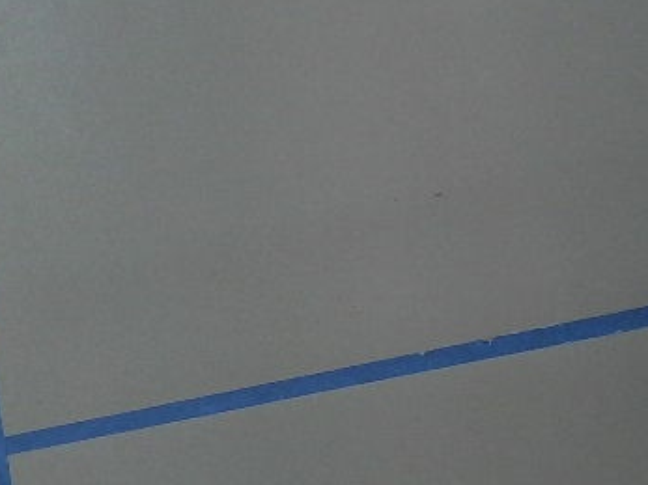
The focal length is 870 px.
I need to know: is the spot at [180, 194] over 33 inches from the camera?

No.

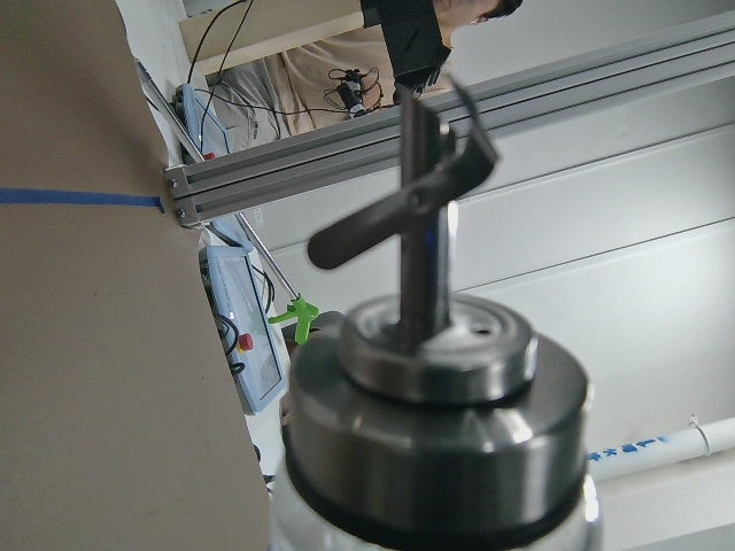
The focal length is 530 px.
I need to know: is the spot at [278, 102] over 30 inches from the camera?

Yes.

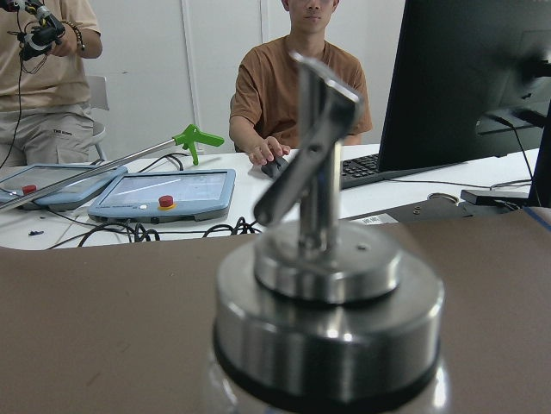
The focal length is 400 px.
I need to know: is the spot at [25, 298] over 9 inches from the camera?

Yes.

